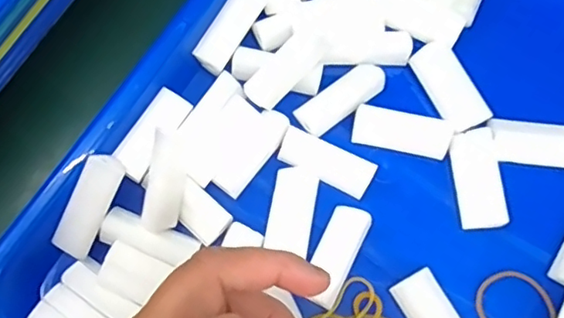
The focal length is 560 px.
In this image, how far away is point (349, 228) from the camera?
264 millimetres

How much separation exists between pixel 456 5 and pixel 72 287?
23.3 cm

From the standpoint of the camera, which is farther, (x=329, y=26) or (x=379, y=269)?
(x=329, y=26)

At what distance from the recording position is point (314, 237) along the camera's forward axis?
0.887 ft

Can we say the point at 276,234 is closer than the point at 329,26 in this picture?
Yes

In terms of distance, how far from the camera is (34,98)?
295mm

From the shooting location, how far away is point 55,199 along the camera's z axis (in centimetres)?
24.8

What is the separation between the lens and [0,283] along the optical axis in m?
0.236

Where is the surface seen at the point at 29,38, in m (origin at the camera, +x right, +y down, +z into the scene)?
(-0.122, -0.058, 0.259)

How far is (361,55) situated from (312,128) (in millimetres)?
48

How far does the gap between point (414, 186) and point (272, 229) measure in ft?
0.241

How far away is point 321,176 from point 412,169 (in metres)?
0.047

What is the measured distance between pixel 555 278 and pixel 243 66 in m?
0.175

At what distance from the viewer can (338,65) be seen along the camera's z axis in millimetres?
295

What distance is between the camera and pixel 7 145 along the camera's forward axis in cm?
29.6

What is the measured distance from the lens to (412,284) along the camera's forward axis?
26.0 cm

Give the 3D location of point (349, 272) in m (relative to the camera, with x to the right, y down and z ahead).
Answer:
(0.030, 0.052, 0.265)

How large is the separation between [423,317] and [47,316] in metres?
0.166

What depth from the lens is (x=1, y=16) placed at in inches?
9.39

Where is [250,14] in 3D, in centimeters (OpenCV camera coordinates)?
(-1.7, -7.6, 29.0)
